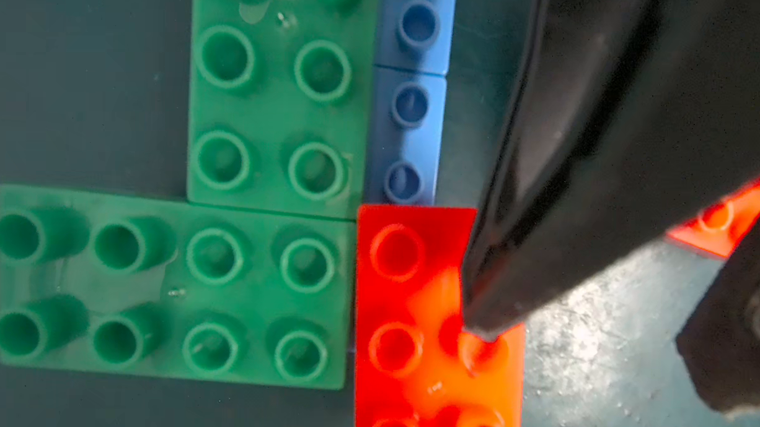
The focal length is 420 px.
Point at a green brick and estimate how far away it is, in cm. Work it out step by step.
Pixel: (142, 286)
Opposite edges: (159, 376), (175, 201)
Size in the image = √((175 − 159)² + (376 − 201)²) = 176 px
Actual size ≈ 3.2 cm
Distance from the camera = focal length × actual size ÷ size in the image = 420 × 3.2 ÷ 176 = 7.6 cm
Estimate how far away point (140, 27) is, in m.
0.102
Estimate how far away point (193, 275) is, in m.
0.082
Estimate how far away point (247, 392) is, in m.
0.116
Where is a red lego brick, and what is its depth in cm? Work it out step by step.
Pixel: (436, 379)
Opposite edges: (355, 380), (521, 382)
Size in the image = √((521 − 355)² + (382 − 380)²) = 166 px
Actual size ≈ 3.0 cm
Distance from the camera = focal length × actual size ÷ size in the image = 420 × 3.0 ÷ 166 = 7.6 cm
